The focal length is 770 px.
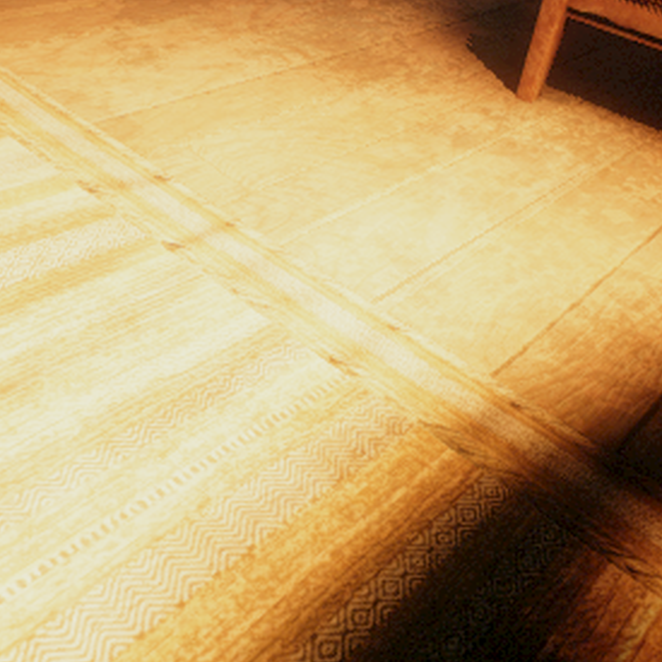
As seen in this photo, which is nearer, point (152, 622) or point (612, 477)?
point (152, 622)

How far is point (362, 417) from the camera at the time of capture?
1.21m

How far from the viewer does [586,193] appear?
1976 mm

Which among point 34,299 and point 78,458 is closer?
point 78,458

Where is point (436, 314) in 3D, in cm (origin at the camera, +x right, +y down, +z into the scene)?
(21, -4, 151)

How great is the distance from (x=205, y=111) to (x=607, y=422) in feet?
4.35

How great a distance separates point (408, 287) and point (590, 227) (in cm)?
58

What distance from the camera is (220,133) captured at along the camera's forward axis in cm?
197

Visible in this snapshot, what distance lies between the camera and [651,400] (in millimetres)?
1392

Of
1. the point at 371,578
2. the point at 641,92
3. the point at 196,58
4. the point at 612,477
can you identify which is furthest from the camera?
the point at 641,92

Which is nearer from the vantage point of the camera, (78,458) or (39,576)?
(39,576)

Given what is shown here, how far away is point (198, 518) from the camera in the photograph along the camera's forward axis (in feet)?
3.39

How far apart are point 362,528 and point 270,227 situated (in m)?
0.80

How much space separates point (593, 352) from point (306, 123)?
103cm

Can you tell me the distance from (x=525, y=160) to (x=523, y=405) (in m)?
0.98

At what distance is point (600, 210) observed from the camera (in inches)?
75.4

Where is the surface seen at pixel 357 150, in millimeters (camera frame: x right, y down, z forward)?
(72, -481, 1998)

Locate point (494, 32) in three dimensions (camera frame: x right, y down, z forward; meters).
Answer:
(0.64, -1.17, 2.91)

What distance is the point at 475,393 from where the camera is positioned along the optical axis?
1308 mm

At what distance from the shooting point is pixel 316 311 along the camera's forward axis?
4.63 feet

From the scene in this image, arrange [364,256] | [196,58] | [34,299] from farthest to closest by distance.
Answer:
[196,58]
[364,256]
[34,299]

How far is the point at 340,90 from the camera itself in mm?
2288

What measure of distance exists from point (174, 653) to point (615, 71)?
2578mm
